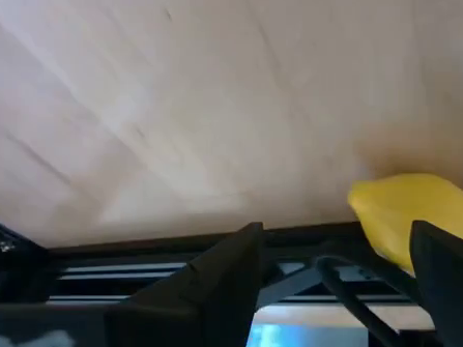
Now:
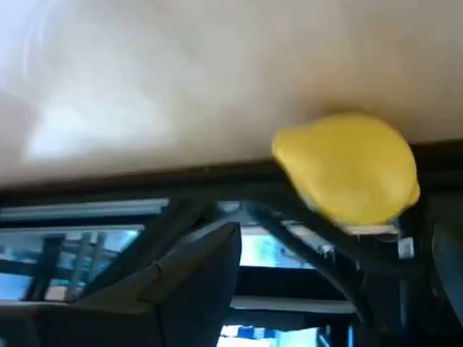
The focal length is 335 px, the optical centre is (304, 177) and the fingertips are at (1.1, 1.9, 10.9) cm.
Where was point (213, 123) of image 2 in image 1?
[289, 183]
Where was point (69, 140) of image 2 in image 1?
[148, 198]
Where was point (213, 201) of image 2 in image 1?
[276, 263]
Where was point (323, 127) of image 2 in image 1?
[394, 181]
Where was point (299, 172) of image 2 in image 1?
[372, 220]
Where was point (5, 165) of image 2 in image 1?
[83, 223]
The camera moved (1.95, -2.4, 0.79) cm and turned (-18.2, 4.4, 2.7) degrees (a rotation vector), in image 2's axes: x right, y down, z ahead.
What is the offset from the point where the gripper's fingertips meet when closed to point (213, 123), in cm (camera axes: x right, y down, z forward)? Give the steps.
Match in image 1: (289, 183)
Lens distortion: small
With the camera's turn undone = (289, 183) rotated by (18.2, -4.4, -2.7) degrees = (259, 75)
Shift in y = 75 - 123 = -48 px
Pixels from centre = 75 - 177 = -102 px
Depth = (focal length * move down - pixels from centre * move ahead) / shift = (335 * (-2.4) - (-102) * 0.79) / (-48) = (-804 - (-80.58)) / (-48) = -723.42 / (-48) = 15.1 cm
Right of the camera = (x - centre x) * depth / focal length = (213 - 304) * 15.1 / 335 = -4.1 cm
Down from the camera = (y - centre y) * depth / focal length = (123 - 177) * 15.1 / 335 = -2.4 cm
From the fingertips = (right, down, depth) - fingertips = (-4.1, -2.4, 15.1) - (1.1, 1.9, 10.9) = (-5.2, -4.3, 4.2) cm
Is that point where the fingertips would close? no
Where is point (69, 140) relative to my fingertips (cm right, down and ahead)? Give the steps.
Match in image 1: (148, 198)
Lens distortion: small
With the camera's turn undone = (148, 198) rotated by (18.2, -4.4, -2.7) degrees = (109, 97)
Shift in y = 97 - 140 = -43 px
Pixels from centre = 97 - 177 = -80 px
Depth = (focal length * move down - pixels from centre * move ahead) / shift = (335 * (-2.4) - (-80) * 0.79) / (-43) = (-804 - (-63.2)) / (-43) = -740.8 / (-43) = 17.2 cm
Right of the camera = (x - centre x) * depth / focal length = (69 - 304) * 17.2 / 335 = -12.1 cm
Down from the camera = (y - centre y) * depth / focal length = (140 - 177) * 17.2 / 335 = -1.9 cm
From the fingertips = (right, down, depth) - fingertips = (-12.1, -1.9, 17.2) - (1.1, 1.9, 10.9) = (-13.2, -3.8, 6.3) cm
Is that point where the fingertips would close? no
